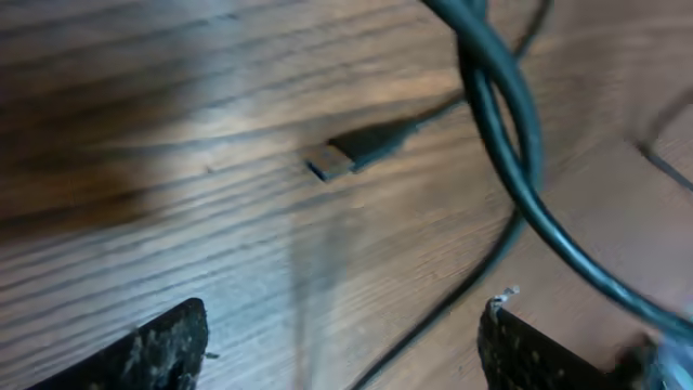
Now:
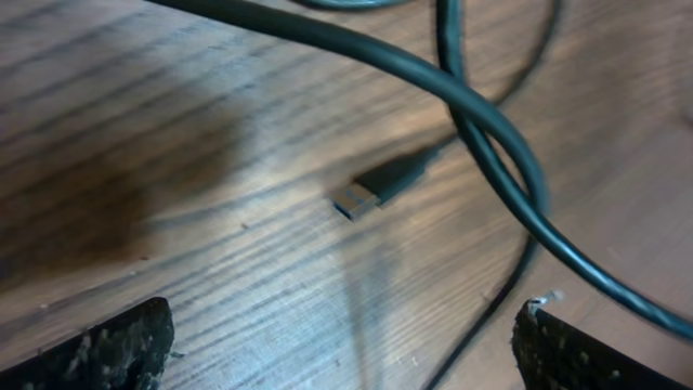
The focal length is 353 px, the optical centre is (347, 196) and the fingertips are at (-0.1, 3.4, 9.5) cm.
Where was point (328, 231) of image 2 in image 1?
[295, 188]
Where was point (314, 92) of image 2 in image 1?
[301, 37]
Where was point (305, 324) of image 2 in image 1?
[260, 281]
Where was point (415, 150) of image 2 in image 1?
[393, 119]
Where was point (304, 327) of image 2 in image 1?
[258, 285]
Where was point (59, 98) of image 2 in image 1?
out of view
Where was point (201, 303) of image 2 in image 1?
[151, 247]
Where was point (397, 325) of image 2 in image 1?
[349, 293]
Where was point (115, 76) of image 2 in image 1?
out of view
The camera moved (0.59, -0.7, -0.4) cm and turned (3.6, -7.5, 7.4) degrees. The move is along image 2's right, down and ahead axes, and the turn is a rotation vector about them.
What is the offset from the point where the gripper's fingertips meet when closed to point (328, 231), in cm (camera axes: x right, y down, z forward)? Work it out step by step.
Same point in image 1: (295, 188)
Lens distortion: small
Corrected for the turn = (295, 188) rotated by (-3.6, 7.5, -7.4) degrees = (342, 214)
Disparity in y = 214 − 231 = -17 px
Pixels from centre = 214 − 196 = 18 px
Depth = (focal length × move down − pixels from centre × move ahead) ÷ disparity = (353 × (-0.7) − 18 × (-0.4)) ÷ (-17) = (-247.1 − (-7.2)) ÷ (-17) = -239.9 ÷ (-17) = 14.1 cm
Right of the camera = (x − centre x) × depth ÷ focal length = (328 − 347) × 14.1 ÷ 353 = -0.8 cm
Down from the camera = (y − centre y) × depth ÷ focal length = (231 − 196) × 14.1 ÷ 353 = 1.4 cm
Offset = (right, down, depth) − fingertips = (-0.8, 1.4, 14.1) − (-0.1, 3.4, 9.5) = (-0.7, -2.0, 4.6) cm
Is that point where the fingertips would close? no
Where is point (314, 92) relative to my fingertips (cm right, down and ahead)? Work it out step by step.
Same point in image 1: (301, 37)
Lens distortion: small
Corrected for the turn = (301, 37) rotated by (-3.6, 7.5, -7.4) degrees = (330, 69)
Disparity in y = 69 − 92 = -23 px
Pixels from centre = 69 − 196 = -127 px
Depth = (focal length × move down − pixels from centre × move ahead) ÷ disparity = (353 × (-0.7) − (-127) × (-0.4)) ÷ (-23) = (-247.1 − 50.8) ÷ (-23) = -297.9 ÷ (-23) = 13.0 cm
Right of the camera = (x − centre x) × depth ÷ focal length = (314 − 347) × 13.0 ÷ 353 = -1.2 cm
Down from the camera = (y − centre y) × depth ÷ focal length = (92 − 196) × 13.0 ÷ 353 = -3.8 cm
Offset = (right, down, depth) − fingertips = (-1.2, -3.8, 13.0) − (-0.1, 3.4, 9.5) = (-1.1, -7.2, 3.5) cm
Is that point where the fingertips would close? no
